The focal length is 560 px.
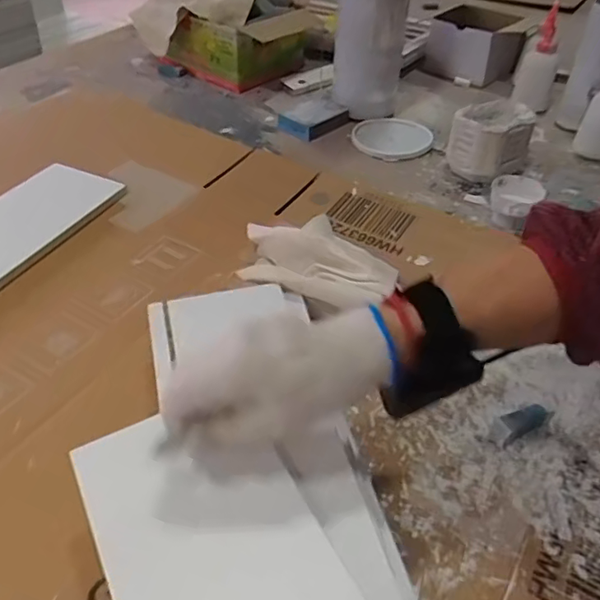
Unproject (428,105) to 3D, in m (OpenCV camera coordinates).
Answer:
(0.232, -0.351, 0.995)

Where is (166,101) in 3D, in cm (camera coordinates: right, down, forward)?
(-24.6, -36.7, 101.9)

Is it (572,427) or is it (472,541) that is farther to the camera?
(572,427)

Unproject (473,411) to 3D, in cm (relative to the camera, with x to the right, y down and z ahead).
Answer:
(15.2, 9.8, 49.4)

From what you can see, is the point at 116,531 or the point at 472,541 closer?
the point at 116,531

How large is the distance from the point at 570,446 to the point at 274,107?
0.717 metres

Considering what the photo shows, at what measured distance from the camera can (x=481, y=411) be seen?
1.627 feet

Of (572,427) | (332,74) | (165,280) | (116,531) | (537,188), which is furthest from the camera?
(332,74)

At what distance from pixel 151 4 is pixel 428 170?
586 millimetres

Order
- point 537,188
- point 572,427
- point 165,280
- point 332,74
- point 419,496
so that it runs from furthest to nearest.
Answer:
1. point 332,74
2. point 537,188
3. point 165,280
4. point 572,427
5. point 419,496

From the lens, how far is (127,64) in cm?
107.6

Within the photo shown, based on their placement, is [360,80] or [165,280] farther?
[360,80]

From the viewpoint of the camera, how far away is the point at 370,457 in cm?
45.9

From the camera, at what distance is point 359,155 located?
2.737ft

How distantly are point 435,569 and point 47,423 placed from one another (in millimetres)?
317

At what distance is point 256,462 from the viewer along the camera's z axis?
0.367m

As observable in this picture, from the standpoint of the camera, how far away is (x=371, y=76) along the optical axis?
0.989m

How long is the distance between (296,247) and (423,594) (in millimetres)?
332

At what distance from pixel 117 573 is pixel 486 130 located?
65.1 centimetres

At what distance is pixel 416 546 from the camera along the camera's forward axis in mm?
410

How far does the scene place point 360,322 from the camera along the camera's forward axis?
0.346 m

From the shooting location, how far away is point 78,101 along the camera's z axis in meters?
0.811

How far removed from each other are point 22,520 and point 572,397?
0.456 metres
